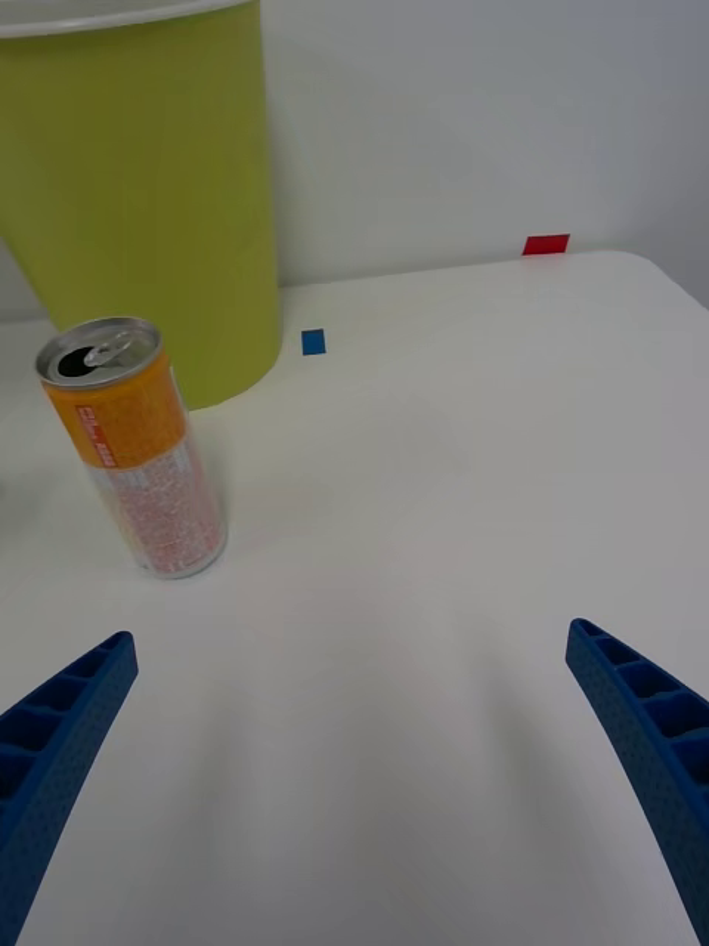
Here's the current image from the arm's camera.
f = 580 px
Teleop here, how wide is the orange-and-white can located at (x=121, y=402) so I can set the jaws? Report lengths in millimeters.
Roughly 46 mm.
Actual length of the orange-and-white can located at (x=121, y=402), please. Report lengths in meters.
Maybe 0.137 m.
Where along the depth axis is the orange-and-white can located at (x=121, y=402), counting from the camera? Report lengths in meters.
The orange-and-white can located at (x=121, y=402) sits about 0.232 m away.
